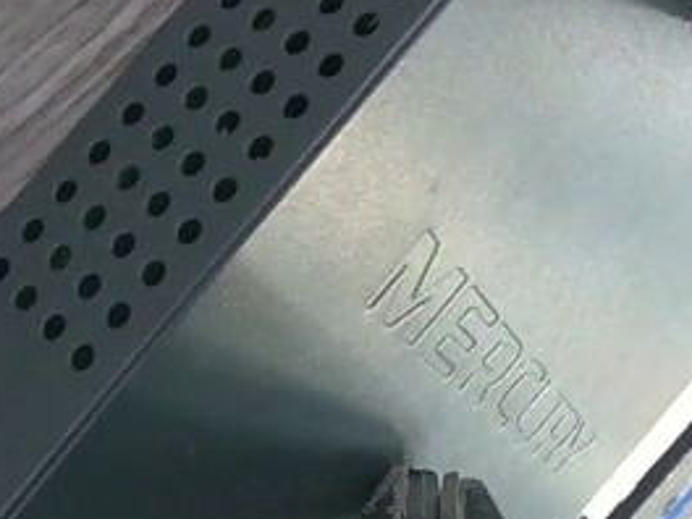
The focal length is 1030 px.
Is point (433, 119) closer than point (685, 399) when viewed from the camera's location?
Yes

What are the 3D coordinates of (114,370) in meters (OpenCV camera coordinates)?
(-0.021, 0.010, 0.096)

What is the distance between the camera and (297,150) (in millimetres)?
98

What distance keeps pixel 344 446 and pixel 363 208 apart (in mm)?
37

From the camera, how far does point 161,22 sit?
106 millimetres

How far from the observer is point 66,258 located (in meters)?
0.103

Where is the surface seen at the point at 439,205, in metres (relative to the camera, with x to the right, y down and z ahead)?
(0.011, -0.006, 0.115)

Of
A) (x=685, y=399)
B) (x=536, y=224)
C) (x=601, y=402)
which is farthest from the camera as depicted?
(x=685, y=399)

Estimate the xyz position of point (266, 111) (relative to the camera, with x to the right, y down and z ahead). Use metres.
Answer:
(-0.007, -0.014, 0.099)

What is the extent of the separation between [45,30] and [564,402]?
109 mm

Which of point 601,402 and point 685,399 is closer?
point 601,402

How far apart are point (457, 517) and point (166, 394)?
36 millimetres

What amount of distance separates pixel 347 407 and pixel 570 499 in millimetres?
93

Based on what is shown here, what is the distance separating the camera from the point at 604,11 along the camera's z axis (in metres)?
0.116

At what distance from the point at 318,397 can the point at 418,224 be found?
0.076 feet

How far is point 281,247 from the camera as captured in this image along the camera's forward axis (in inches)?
3.97

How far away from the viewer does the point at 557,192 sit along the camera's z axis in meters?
0.131

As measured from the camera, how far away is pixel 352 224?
0.349 ft

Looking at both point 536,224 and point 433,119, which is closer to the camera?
point 433,119

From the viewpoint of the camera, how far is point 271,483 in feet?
0.400

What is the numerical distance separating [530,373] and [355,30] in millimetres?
75

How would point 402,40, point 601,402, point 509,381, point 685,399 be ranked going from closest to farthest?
1. point 402,40
2. point 509,381
3. point 601,402
4. point 685,399

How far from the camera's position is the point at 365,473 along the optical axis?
0.137 metres
